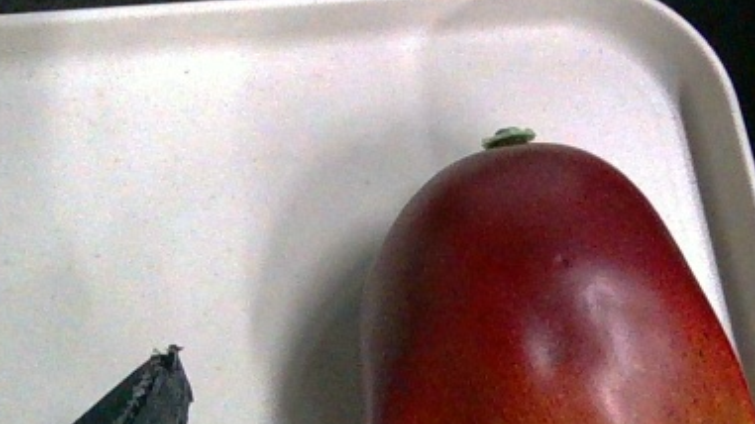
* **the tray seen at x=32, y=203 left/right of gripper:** left
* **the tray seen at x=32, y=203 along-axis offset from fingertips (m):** 0.064
